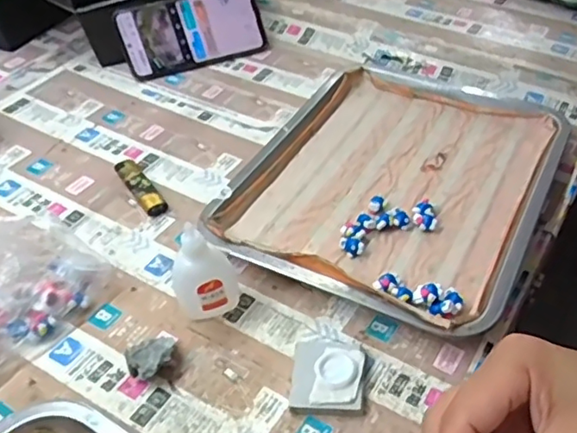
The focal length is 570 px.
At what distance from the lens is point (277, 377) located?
0.408 m

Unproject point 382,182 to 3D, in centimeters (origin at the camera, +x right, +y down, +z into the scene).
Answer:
(9.1, -3.2, 53.9)

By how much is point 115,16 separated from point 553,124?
48.7cm

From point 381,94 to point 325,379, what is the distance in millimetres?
360

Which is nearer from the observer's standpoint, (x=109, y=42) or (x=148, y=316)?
(x=148, y=316)

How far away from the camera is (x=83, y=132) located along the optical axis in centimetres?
63.3

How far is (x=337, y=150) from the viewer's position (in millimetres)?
581

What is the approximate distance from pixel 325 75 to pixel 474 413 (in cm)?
50.9

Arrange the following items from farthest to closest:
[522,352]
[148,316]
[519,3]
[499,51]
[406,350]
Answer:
[519,3] > [499,51] > [148,316] > [406,350] > [522,352]

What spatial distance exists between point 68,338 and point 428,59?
476mm

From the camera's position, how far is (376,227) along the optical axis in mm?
492

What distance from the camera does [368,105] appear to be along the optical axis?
2.064 ft

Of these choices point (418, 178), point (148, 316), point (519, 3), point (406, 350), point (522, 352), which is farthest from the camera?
point (519, 3)

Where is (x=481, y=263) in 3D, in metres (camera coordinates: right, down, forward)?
(0.162, 0.039, 0.460)

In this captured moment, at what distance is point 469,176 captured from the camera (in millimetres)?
534

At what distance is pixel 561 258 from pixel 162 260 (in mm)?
984

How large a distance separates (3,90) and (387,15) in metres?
0.451

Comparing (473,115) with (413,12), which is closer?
(473,115)

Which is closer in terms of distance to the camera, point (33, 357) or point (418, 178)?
point (33, 357)

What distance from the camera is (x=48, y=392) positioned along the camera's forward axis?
1.373 ft

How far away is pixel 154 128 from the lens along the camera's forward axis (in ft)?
2.083

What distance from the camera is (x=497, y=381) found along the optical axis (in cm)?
23.6

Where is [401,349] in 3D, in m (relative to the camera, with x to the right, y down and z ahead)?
(0.085, 0.099, 0.414)
